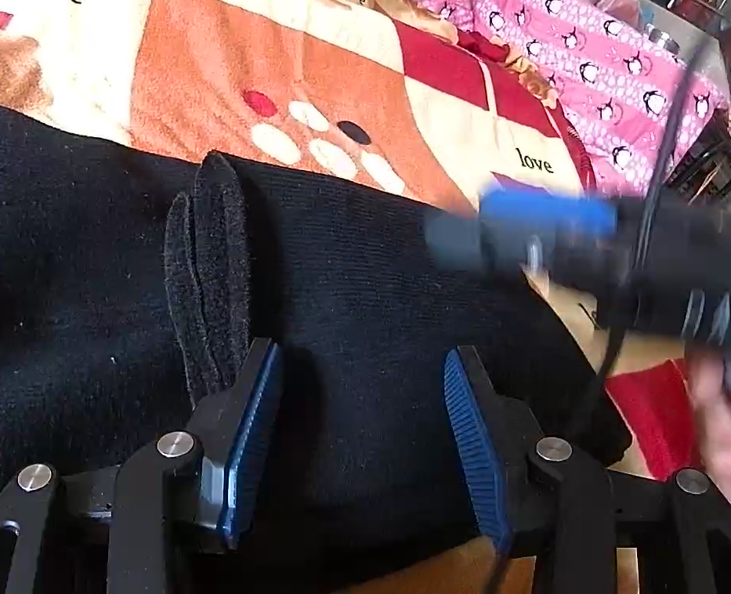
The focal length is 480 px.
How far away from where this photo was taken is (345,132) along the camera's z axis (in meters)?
0.326

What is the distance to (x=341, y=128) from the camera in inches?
13.03

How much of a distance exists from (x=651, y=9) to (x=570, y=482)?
240.5 cm

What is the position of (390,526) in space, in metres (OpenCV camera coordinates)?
(0.007, 0.061, 0.117)

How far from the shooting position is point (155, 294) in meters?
0.127

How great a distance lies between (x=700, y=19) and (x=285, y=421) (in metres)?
2.683

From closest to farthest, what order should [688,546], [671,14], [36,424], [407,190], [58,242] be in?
[688,546]
[36,424]
[58,242]
[407,190]
[671,14]

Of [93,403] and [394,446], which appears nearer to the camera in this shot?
[93,403]

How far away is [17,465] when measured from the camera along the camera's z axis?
78 mm

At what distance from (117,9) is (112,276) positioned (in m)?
0.252

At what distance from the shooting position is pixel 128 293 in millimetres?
122

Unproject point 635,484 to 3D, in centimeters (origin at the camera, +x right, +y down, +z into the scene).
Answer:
(4.9, 3.6, 7.4)

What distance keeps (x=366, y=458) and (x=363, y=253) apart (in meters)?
0.069

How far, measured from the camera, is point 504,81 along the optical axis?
549 millimetres

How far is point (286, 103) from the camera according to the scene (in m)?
0.311

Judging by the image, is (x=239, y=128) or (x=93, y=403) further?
(x=239, y=128)

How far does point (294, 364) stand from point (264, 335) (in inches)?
0.44

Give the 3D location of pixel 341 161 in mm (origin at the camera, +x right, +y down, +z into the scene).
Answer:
(-15, -84, 291)

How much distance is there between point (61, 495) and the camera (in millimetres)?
66

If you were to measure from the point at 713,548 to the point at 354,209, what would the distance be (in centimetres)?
14.8

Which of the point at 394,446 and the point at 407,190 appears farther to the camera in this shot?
the point at 407,190

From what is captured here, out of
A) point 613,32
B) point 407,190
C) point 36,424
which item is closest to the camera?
point 36,424

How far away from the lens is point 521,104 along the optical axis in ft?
1.822
